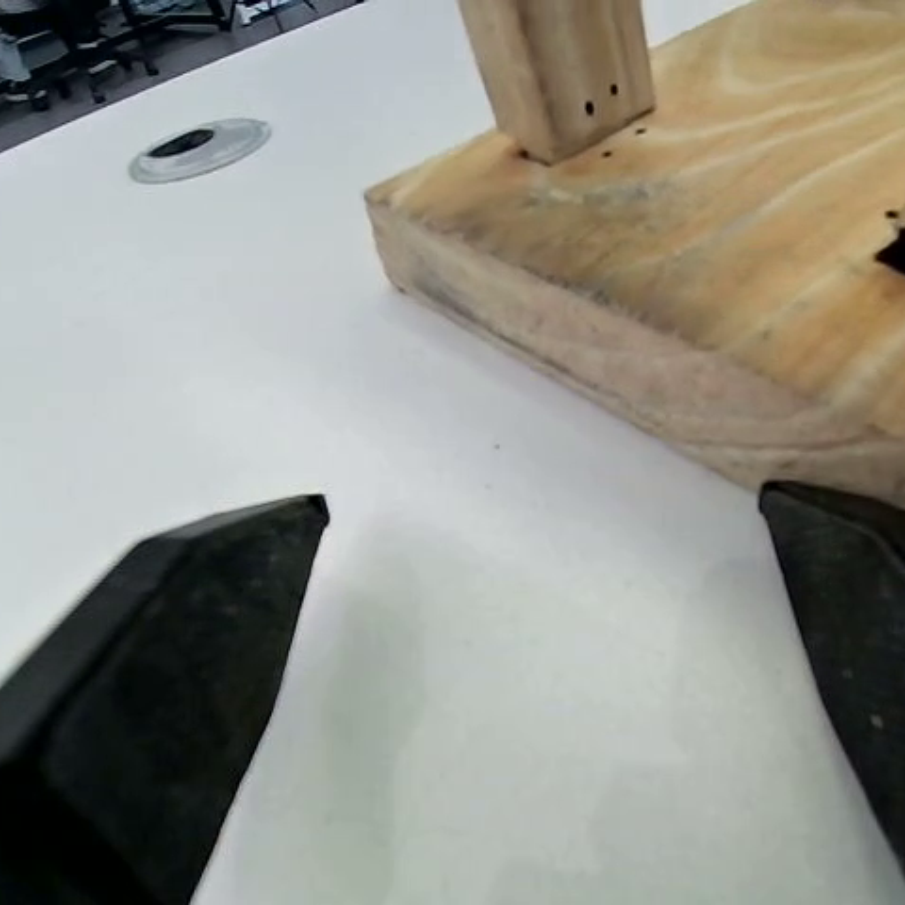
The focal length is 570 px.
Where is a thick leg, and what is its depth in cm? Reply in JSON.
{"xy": [566, 70], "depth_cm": 13.6}
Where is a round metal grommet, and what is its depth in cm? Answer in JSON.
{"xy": [206, 149], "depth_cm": 26.6}
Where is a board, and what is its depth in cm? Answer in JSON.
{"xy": [683, 272], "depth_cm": 10.8}
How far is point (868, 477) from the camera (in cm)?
8.5
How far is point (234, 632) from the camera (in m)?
0.072
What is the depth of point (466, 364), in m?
0.147
